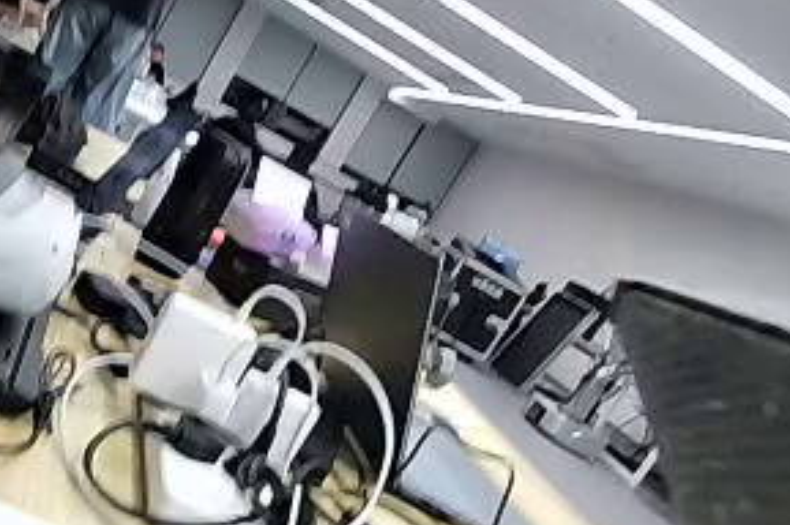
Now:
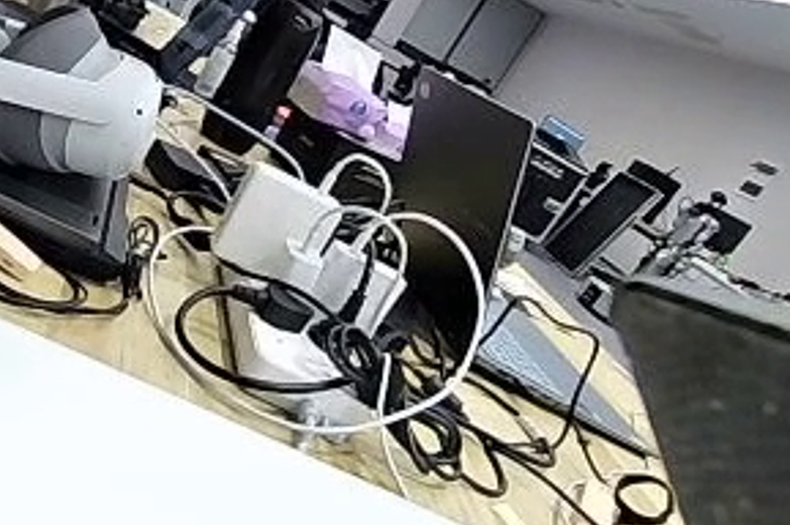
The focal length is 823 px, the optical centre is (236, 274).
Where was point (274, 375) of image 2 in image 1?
[181, 513]
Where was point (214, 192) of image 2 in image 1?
[138, 321]
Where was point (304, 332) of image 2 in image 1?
[219, 464]
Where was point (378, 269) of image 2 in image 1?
[290, 401]
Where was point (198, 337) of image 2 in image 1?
[107, 472]
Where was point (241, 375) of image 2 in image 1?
[149, 512]
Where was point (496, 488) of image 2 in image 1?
out of view
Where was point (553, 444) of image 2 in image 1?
out of view
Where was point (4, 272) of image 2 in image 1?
out of view
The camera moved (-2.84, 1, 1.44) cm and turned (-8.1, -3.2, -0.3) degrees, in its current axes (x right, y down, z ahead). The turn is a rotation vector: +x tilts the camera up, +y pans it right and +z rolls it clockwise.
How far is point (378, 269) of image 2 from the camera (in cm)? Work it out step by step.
Same point in image 1: (290, 401)
Lens distortion: small
Without the rotation = (290, 401) rotated by (8.1, 3.2, 0.3) degrees = (335, 284)
Shift in x = 335 - 378 = -43 px
Pixels from centre = 335 - 236 = 99 px
Depth = (focal length × move right - pixels from centre × move ahead) / shift = (823 × (-2.84) - 99 × 1.44) / (-43) = (-2337.32 - 142.56) / (-43) = -2479.88 / (-43) = 57.7 cm
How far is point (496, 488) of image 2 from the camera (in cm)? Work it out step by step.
Same point in image 1: out of view, so can't triangulate
Estimated depth ≈ 59.9 cm
